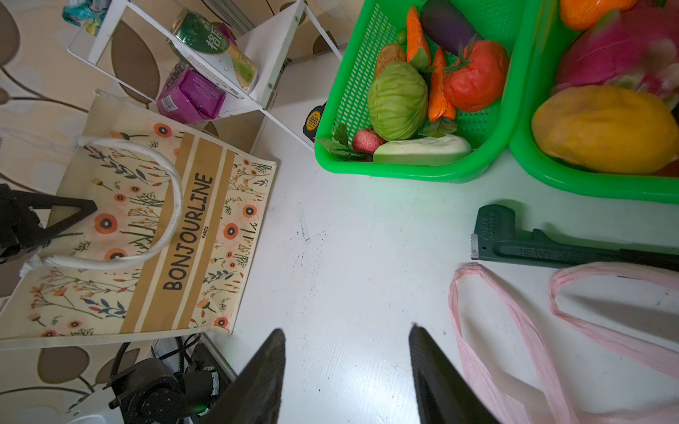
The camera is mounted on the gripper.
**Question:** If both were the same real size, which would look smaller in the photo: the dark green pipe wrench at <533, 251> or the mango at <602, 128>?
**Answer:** the dark green pipe wrench

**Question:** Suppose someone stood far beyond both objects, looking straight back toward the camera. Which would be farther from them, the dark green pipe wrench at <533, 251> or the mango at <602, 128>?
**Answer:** the mango

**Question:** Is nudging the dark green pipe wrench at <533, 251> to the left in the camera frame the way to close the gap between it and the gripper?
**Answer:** yes

